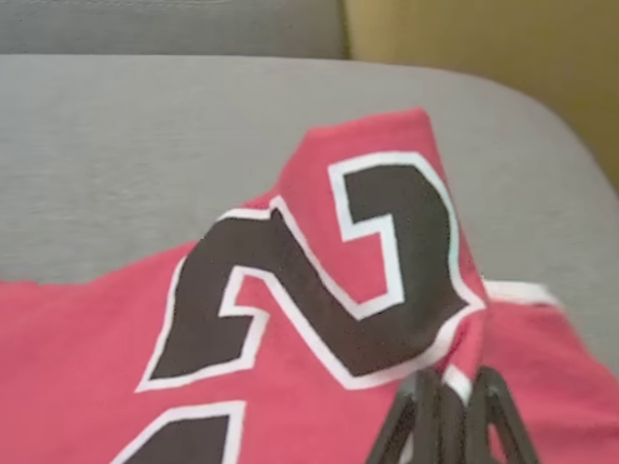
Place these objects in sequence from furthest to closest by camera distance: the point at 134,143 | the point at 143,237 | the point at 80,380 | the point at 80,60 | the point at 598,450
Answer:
the point at 80,60 → the point at 134,143 → the point at 143,237 → the point at 80,380 → the point at 598,450

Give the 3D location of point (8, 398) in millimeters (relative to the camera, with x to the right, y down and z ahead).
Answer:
(-83, 47, 185)

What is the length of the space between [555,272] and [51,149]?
23.2 cm

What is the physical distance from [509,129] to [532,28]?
0.424 ft

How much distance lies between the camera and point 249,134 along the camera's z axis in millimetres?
326

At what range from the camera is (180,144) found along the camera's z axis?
318 millimetres

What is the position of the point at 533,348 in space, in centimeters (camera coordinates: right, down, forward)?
(6.9, 3.5, 18.0)

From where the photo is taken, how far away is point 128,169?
301 millimetres

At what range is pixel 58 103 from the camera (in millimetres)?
343

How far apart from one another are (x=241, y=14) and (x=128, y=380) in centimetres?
37.1

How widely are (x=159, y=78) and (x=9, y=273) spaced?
0.153 m

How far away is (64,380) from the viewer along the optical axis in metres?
0.186

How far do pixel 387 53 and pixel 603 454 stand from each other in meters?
0.399

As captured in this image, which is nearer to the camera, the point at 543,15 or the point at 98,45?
the point at 543,15

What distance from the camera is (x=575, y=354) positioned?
0.183m

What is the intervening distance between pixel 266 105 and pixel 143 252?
0.121 m

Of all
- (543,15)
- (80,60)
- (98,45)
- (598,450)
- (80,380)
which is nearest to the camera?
(598,450)

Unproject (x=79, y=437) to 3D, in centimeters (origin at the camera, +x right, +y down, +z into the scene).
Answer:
(-6.0, 5.4, 17.0)

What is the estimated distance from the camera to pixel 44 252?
261 mm

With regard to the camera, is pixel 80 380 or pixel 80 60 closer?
pixel 80 380

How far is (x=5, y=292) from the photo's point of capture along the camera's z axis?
0.755 feet

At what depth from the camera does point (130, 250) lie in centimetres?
26.3
